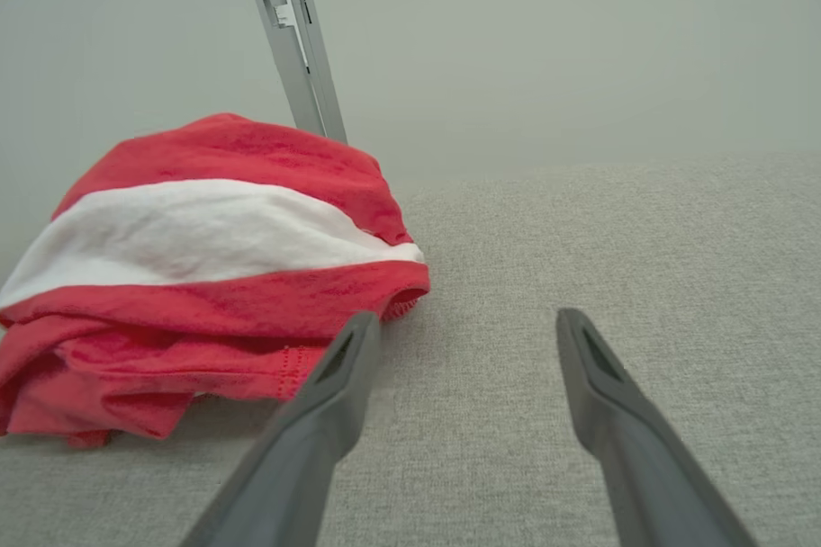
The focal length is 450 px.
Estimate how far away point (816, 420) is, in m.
0.17
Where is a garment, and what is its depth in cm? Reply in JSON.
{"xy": [199, 273], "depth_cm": 16.3}
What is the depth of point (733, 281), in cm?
23.7
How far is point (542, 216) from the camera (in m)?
0.31
